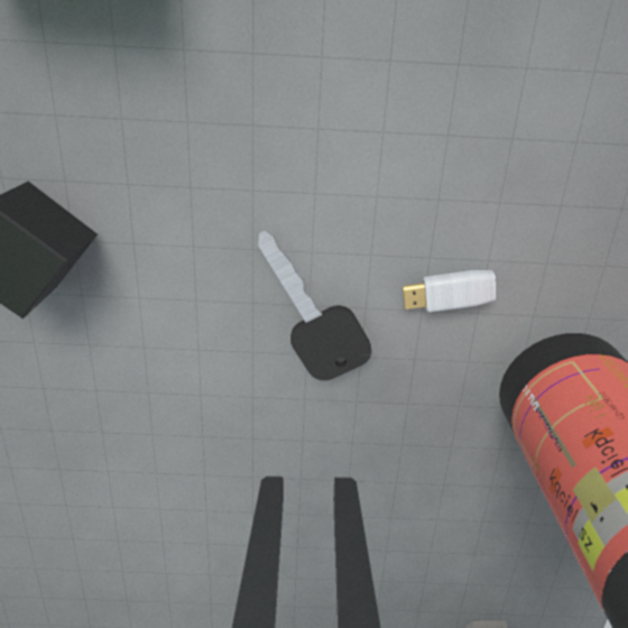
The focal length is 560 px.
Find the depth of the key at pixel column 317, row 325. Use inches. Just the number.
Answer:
7.3
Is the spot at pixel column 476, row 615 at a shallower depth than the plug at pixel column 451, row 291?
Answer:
no
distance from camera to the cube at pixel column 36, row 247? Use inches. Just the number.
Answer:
5.9
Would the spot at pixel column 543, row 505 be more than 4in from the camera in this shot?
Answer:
yes
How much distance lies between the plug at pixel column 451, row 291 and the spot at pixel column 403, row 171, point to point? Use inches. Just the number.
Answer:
1.6
